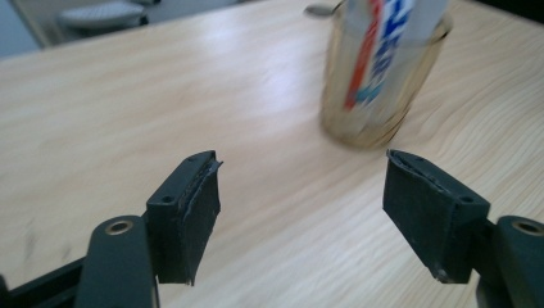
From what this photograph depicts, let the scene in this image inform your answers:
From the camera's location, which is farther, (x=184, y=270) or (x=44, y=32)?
(x=44, y=32)

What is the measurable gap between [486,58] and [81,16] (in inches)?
71.21

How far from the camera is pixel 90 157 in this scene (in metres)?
0.232

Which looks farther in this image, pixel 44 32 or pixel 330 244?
pixel 44 32

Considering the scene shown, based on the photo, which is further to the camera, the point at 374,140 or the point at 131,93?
the point at 131,93

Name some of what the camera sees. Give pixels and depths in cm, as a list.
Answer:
- mug (381, 82): 19.6 cm

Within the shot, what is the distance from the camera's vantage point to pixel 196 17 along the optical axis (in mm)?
412

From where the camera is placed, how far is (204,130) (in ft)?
0.838

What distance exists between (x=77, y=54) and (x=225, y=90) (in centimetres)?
20.3

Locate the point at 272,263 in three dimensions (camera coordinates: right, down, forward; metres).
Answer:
(0.000, 0.070, 0.177)

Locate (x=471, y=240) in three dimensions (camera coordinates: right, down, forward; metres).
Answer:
(0.050, 0.022, 0.070)

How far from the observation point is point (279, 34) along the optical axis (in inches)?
15.02

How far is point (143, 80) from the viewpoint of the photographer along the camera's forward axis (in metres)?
0.306

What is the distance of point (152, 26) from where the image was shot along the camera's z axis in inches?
15.37

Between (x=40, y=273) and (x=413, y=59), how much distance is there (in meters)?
0.273

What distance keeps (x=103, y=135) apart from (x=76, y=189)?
2.28 inches

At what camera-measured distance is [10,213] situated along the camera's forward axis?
0.647ft

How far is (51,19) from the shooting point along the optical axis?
134.7 cm
